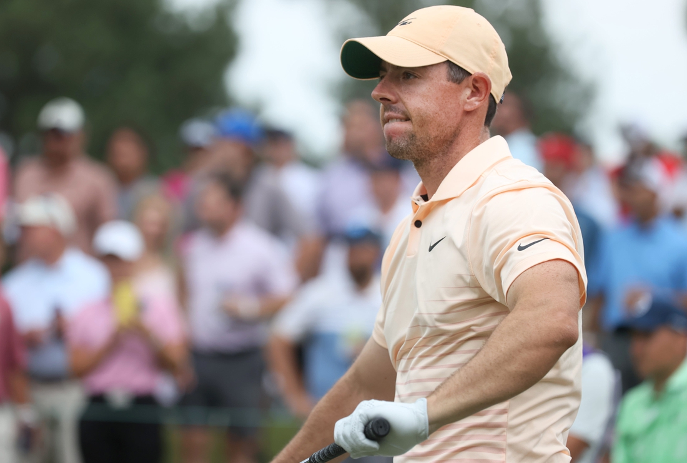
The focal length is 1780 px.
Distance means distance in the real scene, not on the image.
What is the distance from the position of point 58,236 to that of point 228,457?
2.34 m

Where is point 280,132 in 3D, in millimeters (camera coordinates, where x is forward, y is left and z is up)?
(20250, 715, 1127)

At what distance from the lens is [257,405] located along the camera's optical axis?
1493cm

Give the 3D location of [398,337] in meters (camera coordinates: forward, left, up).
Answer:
(5.82, -0.18, -0.35)

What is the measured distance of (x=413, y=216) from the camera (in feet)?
19.5

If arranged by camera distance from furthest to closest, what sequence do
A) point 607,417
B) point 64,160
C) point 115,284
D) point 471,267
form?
point 64,160 > point 115,284 > point 607,417 > point 471,267

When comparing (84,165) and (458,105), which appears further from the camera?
(84,165)

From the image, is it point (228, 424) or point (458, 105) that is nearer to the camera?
point (458, 105)

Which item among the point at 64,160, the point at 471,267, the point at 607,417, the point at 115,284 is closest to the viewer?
the point at 471,267

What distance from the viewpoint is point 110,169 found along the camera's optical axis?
19203mm

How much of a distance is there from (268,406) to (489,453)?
11743 millimetres

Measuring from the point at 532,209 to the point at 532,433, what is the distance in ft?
2.18

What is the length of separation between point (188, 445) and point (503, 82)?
358 inches

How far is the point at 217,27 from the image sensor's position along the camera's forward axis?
69312 mm

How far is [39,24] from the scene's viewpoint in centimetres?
6100

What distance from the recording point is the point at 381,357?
20.9ft

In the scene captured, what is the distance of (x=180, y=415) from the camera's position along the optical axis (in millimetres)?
14422

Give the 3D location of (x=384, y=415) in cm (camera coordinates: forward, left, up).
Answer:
(481, -11, -50)

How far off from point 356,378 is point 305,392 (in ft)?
27.0

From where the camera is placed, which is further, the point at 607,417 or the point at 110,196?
the point at 110,196

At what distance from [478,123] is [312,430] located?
1.33m

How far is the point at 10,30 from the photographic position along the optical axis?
60.8 m

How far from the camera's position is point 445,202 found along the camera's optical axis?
567 cm
